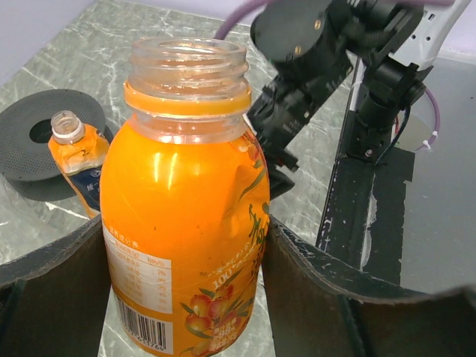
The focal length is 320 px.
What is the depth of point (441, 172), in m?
0.547
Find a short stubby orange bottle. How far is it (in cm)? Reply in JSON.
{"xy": [184, 194], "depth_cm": 9.2}
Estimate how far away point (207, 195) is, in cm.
9.3
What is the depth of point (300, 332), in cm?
8.8
